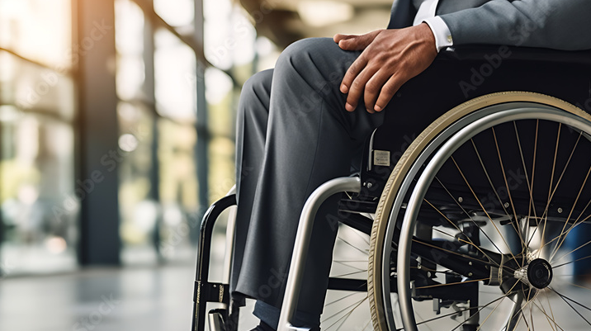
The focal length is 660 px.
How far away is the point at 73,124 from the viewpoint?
691cm

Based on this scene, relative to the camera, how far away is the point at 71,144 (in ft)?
22.5

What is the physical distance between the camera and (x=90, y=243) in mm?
6926

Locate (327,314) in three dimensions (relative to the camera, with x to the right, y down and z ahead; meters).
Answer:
(0.14, 0.64, 2.87)

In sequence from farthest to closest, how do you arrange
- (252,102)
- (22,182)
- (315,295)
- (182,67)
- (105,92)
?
(182,67), (105,92), (22,182), (252,102), (315,295)

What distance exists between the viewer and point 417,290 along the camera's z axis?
1118 millimetres

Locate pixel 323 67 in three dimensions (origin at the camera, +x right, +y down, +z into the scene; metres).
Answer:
(0.04, -0.14, 0.94)

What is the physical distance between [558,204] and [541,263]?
10cm

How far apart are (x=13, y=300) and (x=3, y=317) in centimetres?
96

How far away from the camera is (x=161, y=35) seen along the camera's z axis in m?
8.29

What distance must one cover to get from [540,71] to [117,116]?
666 centimetres

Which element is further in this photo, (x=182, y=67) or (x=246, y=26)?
(x=246, y=26)

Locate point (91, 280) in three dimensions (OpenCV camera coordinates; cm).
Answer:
(-165, 93, 533)

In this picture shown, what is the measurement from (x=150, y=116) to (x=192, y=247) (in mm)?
2571

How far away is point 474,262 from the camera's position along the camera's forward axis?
105 centimetres

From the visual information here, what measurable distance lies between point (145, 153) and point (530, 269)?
24.1 feet

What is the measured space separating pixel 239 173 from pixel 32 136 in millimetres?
5583

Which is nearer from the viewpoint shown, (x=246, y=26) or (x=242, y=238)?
(x=242, y=238)

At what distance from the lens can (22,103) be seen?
604 centimetres

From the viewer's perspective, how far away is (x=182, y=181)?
9148mm

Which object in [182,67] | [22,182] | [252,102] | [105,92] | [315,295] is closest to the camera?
[315,295]

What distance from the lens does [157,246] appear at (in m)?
8.35

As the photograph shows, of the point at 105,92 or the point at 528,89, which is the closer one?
the point at 528,89
